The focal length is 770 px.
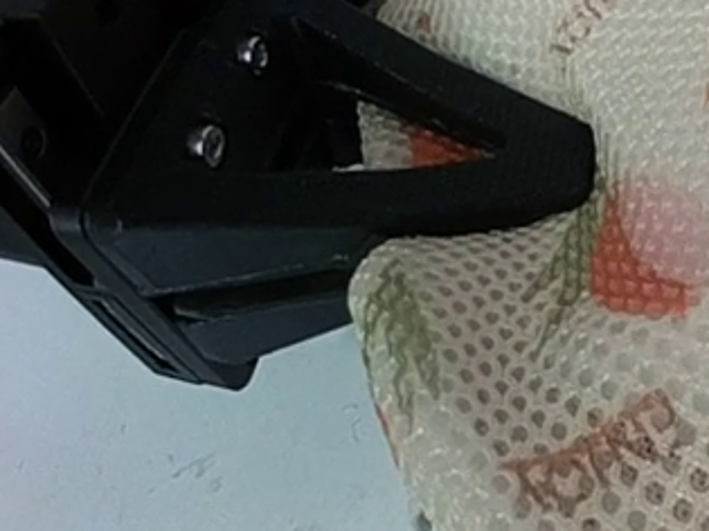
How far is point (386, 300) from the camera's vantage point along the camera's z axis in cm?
10.4

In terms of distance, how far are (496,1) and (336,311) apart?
6.4cm

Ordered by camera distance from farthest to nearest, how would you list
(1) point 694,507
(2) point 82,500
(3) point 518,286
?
(2) point 82,500
(3) point 518,286
(1) point 694,507

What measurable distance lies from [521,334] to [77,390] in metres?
0.286

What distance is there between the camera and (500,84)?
0.124 m

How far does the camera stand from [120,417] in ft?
1.015

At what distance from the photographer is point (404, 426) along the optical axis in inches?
3.59

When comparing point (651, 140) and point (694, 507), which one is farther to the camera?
point (651, 140)

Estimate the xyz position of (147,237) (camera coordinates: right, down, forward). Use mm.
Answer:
(-33, -4, 121)

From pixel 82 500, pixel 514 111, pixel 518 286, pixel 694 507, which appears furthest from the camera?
pixel 82 500

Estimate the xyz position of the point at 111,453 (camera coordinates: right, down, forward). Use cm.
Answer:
(-10.2, 7.8, 30.6)

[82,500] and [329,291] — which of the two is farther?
[82,500]

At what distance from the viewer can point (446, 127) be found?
5.08 inches

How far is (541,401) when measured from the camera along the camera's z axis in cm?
8.3

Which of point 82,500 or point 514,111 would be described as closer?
point 514,111

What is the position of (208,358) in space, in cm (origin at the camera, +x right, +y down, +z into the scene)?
(-3.0, 1.9, 15.8)

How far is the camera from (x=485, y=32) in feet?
0.442

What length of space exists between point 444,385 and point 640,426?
24 millimetres

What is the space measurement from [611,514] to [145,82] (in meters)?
0.108

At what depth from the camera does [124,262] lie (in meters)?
0.128

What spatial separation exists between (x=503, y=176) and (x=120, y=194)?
61mm

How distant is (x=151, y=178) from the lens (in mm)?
124

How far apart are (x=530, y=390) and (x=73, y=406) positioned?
0.293 metres
